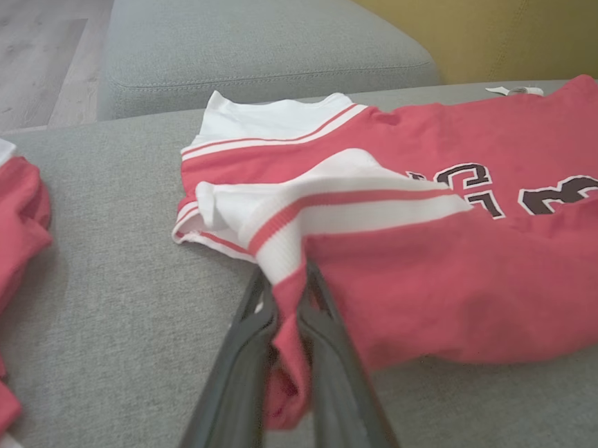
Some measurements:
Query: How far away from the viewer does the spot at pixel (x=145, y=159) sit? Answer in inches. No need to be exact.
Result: 10 inches
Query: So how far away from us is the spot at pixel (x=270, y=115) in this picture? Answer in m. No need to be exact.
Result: 0.30 metres
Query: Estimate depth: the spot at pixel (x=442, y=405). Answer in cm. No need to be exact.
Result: 14 centimetres
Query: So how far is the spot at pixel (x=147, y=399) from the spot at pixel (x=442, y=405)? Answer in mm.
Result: 120 millimetres
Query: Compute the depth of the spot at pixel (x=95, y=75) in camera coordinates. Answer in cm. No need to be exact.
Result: 126 centimetres
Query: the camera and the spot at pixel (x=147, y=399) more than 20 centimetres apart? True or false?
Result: false
